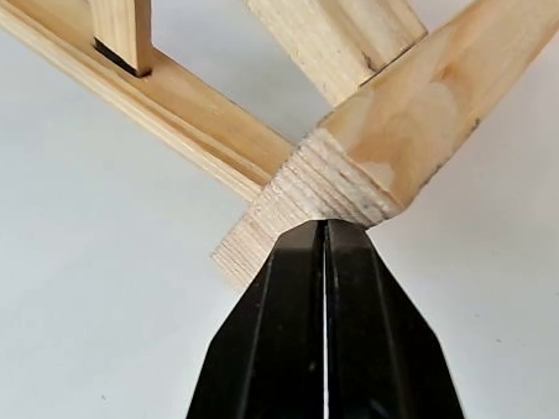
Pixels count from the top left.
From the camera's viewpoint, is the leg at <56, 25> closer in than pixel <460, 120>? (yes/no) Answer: No.
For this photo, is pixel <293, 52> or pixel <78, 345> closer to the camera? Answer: Pixel <293, 52>.
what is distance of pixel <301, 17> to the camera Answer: 0.096 meters.
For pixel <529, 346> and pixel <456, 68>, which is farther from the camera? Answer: Pixel <529, 346>.
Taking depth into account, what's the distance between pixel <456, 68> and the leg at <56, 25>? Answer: 0.163 meters.
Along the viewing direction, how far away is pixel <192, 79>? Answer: 0.175 meters.
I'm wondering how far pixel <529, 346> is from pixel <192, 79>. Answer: 0.202 meters.
